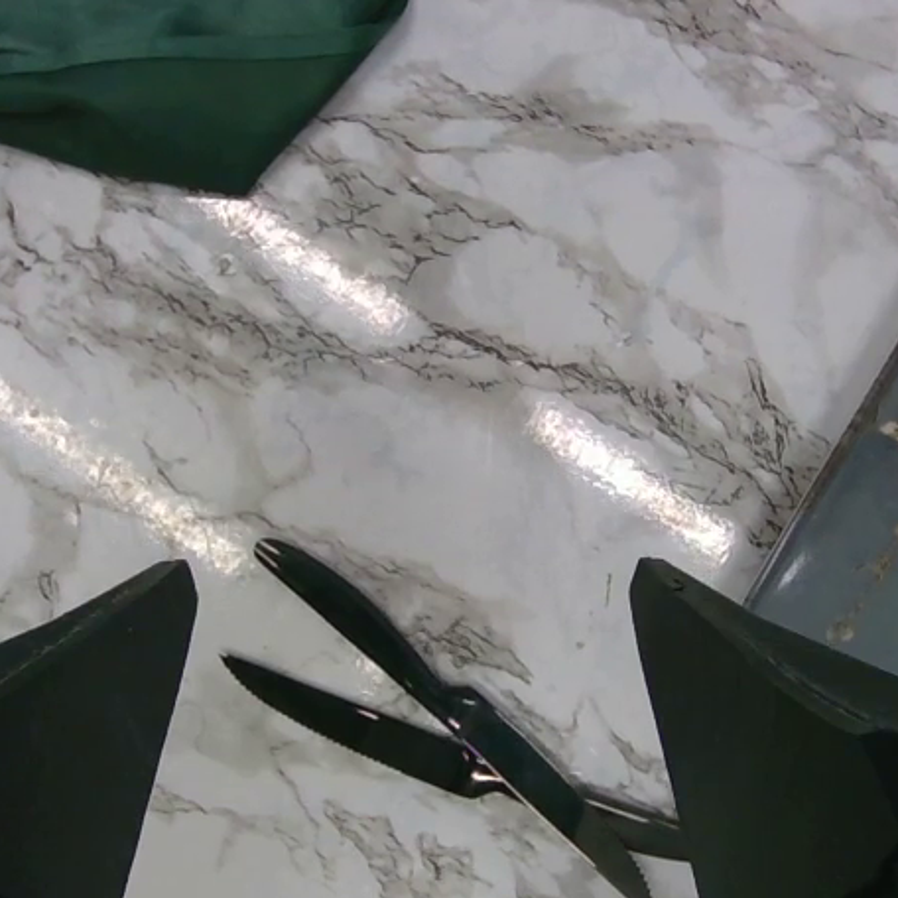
How far do the arm's fingertips sit from the serrated knife at (424, 751)? Measure in inches.
Answer: 7.4 inches
